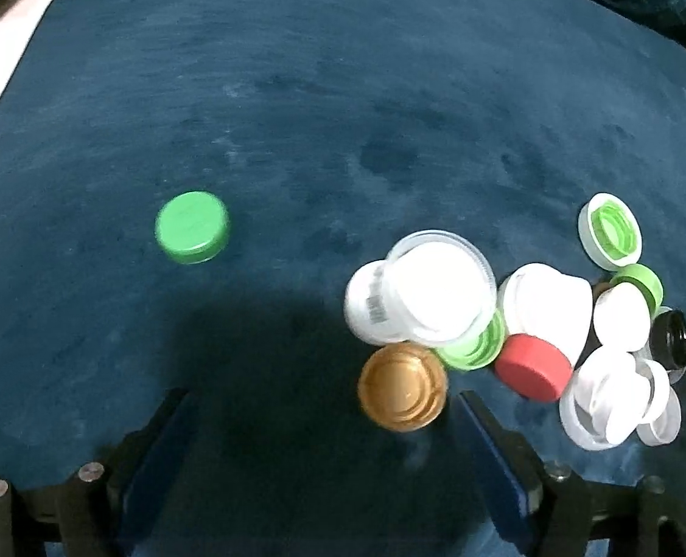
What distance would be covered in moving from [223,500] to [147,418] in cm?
4.4

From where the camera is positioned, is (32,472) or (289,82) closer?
(32,472)

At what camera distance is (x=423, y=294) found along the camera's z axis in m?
0.121

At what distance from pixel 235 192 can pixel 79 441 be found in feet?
0.424

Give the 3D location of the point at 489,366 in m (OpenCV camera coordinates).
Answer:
(0.059, 0.035, 0.139)

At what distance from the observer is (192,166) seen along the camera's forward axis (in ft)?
0.517

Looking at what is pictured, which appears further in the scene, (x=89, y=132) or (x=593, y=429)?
(x=89, y=132)

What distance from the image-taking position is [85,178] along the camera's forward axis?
0.151 m

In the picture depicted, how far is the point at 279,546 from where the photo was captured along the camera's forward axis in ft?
0.376

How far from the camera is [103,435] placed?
0.119 meters

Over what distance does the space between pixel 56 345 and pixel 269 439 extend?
0.104 m

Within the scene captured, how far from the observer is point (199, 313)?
13.8cm

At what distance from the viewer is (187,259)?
13.9 centimetres

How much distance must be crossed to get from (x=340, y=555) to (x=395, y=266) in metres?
0.114

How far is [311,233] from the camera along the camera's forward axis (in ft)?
0.501

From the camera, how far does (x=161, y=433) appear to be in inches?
3.35

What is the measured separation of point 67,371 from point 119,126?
128mm

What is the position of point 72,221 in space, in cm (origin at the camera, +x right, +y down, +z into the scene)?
(-13.0, -2.9, 14.4)

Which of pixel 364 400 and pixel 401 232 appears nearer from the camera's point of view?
pixel 364 400

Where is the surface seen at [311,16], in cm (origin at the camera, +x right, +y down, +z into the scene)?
(-1.8, -17.0, 19.7)

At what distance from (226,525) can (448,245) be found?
0.440ft
